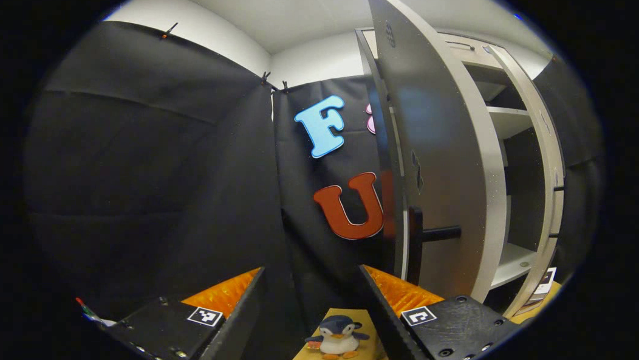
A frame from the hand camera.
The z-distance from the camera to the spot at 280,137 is 109.2 centimetres.
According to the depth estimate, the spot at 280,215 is 103.5 centimetres from the camera.
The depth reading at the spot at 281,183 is 108.1 centimetres.
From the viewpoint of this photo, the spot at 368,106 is 101.7 centimetres away.
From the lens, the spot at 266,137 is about 99.6 centimetres away.
